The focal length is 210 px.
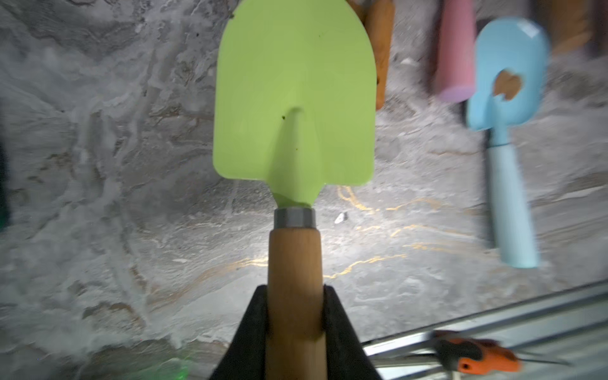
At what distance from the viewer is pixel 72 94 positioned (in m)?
0.17

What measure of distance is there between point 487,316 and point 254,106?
300 mm

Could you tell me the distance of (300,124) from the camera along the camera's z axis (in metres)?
0.10

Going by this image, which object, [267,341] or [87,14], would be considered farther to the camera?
[87,14]

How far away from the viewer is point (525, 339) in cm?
22.8

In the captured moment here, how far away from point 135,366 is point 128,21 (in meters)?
0.28

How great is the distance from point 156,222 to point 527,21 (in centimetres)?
38.0

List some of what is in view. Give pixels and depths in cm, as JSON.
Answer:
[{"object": "orange-handled screwdriver", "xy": [477, 357], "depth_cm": 19.8}, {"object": "metal rail", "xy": [410, 342], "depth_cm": 21.7}, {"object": "pink handle", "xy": [455, 49], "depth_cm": 16.5}, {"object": "light blue trowel", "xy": [501, 154], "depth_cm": 19.2}, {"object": "green trowel", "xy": [295, 98], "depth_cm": 10.0}, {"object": "marble tabletop", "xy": [114, 165], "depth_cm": 18.0}]

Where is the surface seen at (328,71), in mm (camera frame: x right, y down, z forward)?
(14, -49, 103)

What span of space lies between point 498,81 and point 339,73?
0.19 m

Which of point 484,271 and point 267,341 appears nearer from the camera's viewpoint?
point 267,341

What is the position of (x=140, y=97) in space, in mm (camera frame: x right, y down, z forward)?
(-133, -64, 177)

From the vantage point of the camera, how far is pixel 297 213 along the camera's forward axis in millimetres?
88

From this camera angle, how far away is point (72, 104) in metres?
0.17

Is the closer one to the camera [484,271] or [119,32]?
[119,32]

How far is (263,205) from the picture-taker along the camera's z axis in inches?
7.58

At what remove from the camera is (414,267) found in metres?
0.21

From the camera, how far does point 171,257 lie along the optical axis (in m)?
0.19
